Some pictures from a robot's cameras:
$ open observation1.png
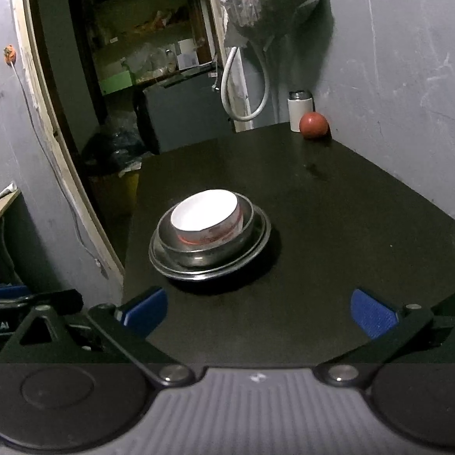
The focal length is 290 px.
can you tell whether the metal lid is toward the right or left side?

right

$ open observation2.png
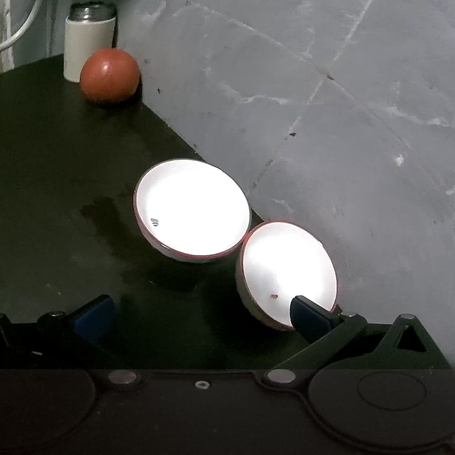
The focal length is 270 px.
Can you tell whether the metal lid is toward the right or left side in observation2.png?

left

